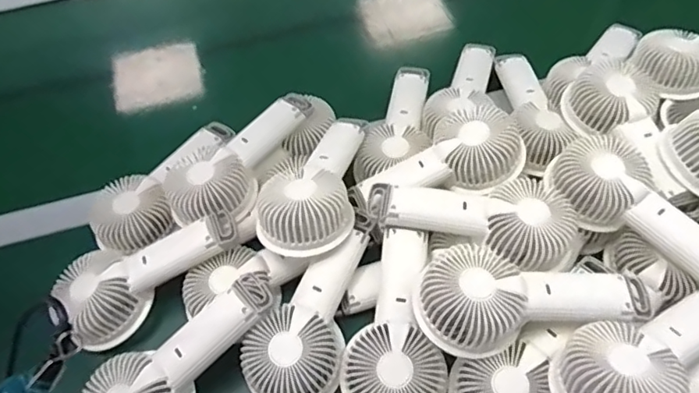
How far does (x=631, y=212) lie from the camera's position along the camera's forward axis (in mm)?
467

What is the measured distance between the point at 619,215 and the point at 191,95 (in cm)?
59.1

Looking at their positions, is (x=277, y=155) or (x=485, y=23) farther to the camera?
(x=485, y=23)

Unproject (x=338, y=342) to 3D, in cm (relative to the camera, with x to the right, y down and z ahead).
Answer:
(-0.9, 12.8, 46.5)

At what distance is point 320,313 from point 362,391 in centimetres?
7.3

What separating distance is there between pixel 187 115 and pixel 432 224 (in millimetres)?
474

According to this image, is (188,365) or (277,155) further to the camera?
(277,155)

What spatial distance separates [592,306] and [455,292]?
0.109m

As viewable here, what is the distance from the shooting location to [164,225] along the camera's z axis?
0.544 m

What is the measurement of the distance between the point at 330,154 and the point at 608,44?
397 mm

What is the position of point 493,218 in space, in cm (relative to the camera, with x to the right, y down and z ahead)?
(12.5, 1.9, 46.0)

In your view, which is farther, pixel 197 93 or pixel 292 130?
pixel 197 93

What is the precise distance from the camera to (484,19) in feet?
2.604

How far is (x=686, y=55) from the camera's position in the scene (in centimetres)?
57.3

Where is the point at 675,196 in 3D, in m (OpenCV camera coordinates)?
(0.297, 0.000, 0.483)

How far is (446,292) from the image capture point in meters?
0.420

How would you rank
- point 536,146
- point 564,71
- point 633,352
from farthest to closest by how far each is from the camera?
point 564,71 → point 536,146 → point 633,352

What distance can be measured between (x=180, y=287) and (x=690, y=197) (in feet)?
1.565

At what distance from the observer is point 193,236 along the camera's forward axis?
0.484 metres

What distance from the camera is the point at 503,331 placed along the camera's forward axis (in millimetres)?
411

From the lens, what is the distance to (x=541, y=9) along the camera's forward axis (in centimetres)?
84.6

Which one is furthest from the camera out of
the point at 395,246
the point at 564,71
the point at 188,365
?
the point at 564,71

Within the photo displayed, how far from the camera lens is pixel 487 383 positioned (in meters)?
0.416
